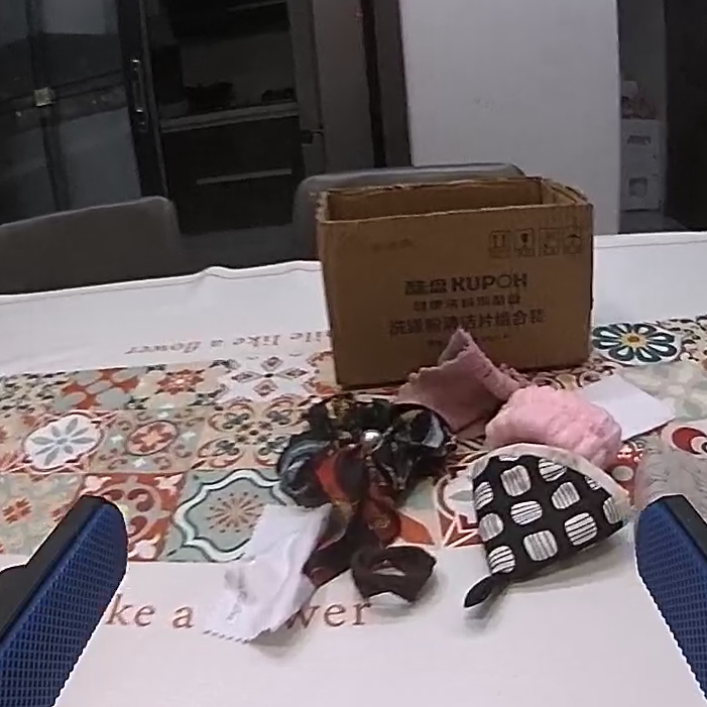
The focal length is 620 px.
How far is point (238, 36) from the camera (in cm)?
347.7
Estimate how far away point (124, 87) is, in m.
1.599
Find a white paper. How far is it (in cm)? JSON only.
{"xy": [625, 398], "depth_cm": 47.7}
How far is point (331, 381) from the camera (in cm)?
56.5
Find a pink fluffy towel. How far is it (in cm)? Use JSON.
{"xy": [555, 420], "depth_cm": 39.2}
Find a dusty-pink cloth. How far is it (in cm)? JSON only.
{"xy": [456, 390], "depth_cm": 45.6}
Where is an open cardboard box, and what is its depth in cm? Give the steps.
Pixel: (456, 280)
Edges: (323, 285), (593, 261)
Size in pixels = √((593 − 323)² + (285 − 261)²) = 271 px
Physical size ≈ 22.7 cm
Depth = focal length × physical size / size in pixels = 620 × 22.7 / 271 = 51.9 cm
